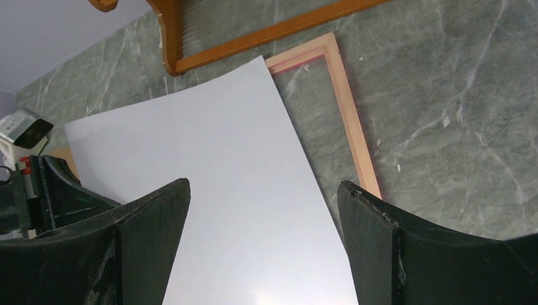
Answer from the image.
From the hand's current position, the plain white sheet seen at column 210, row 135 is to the left.
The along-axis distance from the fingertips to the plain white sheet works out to 20.0 cm.
